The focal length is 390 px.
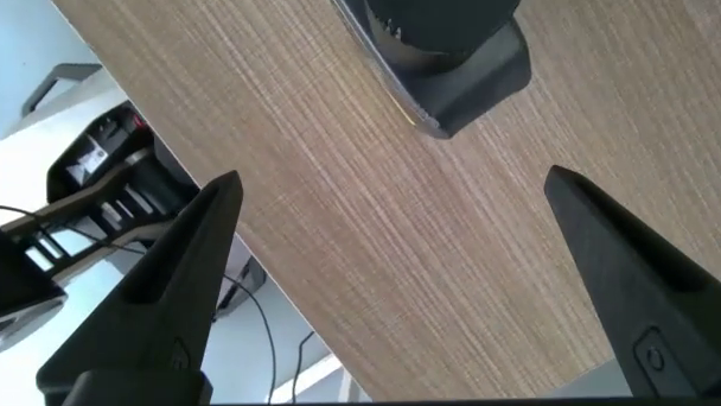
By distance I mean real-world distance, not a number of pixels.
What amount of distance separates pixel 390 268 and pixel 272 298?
0.873m

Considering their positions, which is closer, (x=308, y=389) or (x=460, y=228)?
(x=460, y=228)

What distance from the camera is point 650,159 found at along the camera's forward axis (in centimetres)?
19.4

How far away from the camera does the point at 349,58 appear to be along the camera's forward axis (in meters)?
0.197

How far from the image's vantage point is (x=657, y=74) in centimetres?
18.7

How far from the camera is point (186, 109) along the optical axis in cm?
20.9

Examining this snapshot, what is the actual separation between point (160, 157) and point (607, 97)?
30.86 inches

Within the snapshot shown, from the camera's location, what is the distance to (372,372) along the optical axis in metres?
0.226

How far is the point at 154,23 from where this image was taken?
0.202 m

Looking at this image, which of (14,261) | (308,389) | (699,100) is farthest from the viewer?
(308,389)

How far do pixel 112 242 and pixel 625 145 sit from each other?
2.550 ft

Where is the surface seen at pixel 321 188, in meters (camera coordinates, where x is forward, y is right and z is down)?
(0.210, -0.021, -0.008)

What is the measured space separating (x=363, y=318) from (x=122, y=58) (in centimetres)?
19.3

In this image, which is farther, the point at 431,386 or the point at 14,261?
the point at 14,261

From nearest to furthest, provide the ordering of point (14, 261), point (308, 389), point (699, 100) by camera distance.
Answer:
point (699, 100), point (14, 261), point (308, 389)

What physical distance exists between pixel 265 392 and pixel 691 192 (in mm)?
1114

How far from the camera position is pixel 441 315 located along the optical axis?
217 millimetres

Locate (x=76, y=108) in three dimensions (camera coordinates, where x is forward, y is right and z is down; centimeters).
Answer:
(77.4, -57.0, -18.9)

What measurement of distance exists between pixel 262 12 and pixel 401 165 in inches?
4.17

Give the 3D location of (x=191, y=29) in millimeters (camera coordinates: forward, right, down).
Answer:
(201, -88, -91)

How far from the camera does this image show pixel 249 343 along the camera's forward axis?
3.448ft

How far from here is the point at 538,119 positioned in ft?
0.639

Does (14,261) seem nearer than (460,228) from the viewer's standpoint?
No
